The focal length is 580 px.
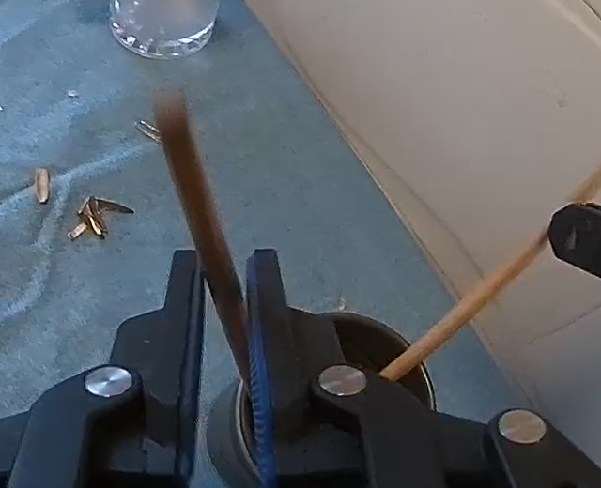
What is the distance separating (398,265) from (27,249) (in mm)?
230

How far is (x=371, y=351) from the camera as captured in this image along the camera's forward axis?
0.247 meters

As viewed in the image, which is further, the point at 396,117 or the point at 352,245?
the point at 396,117

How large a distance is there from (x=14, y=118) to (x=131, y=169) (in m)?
0.086

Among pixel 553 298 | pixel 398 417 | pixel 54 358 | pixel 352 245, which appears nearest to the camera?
pixel 398 417

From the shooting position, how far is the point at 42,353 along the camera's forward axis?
0.933ft

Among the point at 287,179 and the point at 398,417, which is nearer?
the point at 398,417

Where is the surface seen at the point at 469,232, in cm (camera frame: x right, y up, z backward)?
(15.3, 0.6, -51.2)

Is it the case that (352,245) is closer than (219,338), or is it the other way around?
(219,338)

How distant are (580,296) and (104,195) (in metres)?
0.368

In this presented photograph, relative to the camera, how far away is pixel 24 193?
0.315 metres

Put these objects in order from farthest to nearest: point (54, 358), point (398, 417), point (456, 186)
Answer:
point (456, 186)
point (54, 358)
point (398, 417)

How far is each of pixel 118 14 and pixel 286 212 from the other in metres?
0.182

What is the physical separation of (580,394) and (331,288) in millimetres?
288

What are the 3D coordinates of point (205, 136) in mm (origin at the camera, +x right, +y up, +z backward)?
(-63, 71, -372)

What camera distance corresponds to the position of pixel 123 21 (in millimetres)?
369

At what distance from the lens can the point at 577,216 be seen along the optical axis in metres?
0.173

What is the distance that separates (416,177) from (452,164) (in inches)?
2.08

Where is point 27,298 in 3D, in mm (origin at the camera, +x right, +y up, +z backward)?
(-148, -35, -293)

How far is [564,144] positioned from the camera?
0.389 metres

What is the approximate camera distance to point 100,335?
29.9 cm

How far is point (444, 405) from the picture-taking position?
1.129ft

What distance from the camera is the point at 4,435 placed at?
6.9 cm
